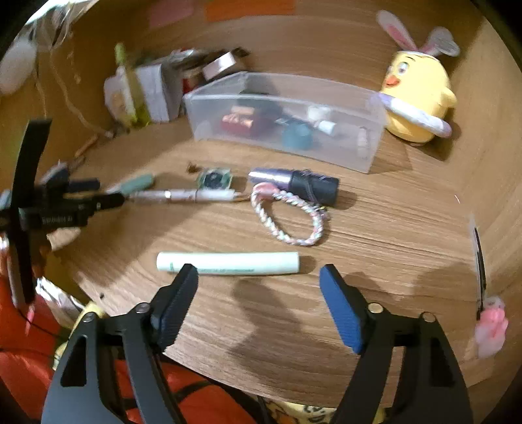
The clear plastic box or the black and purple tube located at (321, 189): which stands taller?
The clear plastic box.
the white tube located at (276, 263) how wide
1.5 cm.
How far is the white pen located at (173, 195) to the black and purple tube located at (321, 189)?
14.6 cm.
